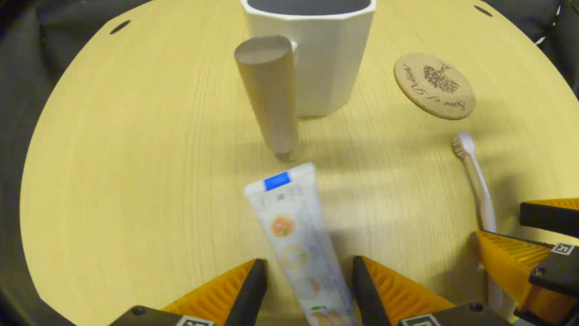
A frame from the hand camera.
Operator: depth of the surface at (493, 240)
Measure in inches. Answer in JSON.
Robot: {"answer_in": 4.0}
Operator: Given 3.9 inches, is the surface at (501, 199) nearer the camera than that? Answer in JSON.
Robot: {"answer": false}
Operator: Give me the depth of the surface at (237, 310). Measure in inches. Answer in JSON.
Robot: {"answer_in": 3.2}
